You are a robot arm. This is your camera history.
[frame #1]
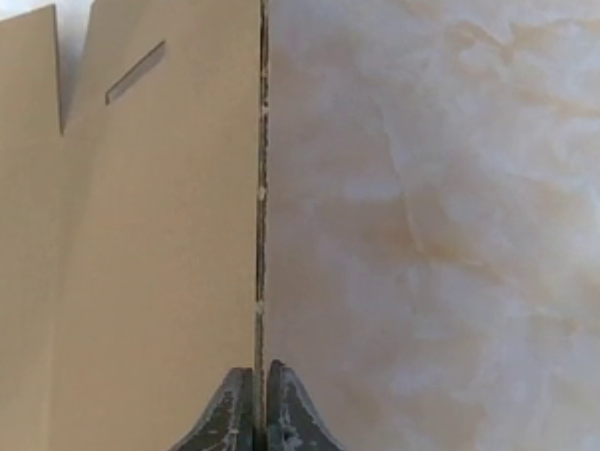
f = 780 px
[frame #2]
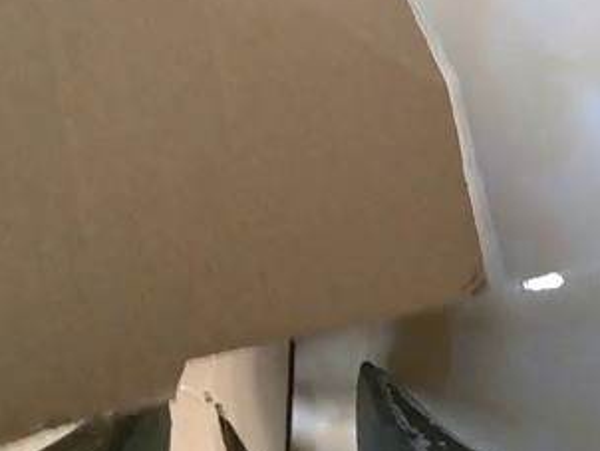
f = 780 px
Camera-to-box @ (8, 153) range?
9cm or so.
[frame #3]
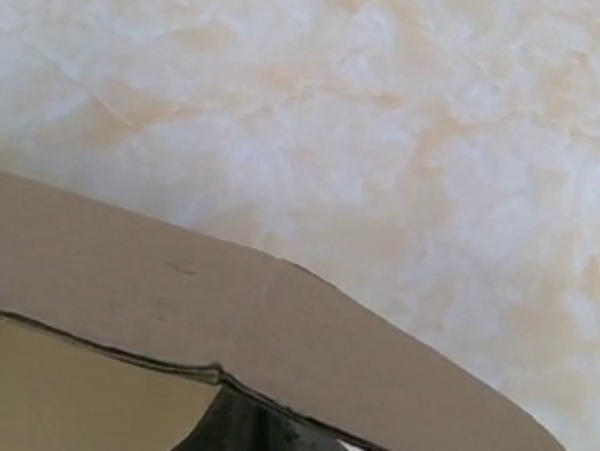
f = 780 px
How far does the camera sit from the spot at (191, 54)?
40cm or so.
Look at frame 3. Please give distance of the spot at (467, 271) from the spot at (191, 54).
Looks like 18cm.
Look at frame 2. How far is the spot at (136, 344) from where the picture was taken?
Depth: 9cm.
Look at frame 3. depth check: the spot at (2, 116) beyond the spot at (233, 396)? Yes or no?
yes
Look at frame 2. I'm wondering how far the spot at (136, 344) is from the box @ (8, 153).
Approximately 3cm.
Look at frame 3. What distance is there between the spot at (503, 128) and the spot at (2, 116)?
My estimate is 25cm.
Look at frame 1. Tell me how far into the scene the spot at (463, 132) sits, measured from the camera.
Looks like 34cm.
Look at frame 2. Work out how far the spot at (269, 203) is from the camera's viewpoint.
Approximately 11cm.
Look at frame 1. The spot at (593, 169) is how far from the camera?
33cm, roughly.
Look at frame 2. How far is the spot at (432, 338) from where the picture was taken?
Maybe 14cm.
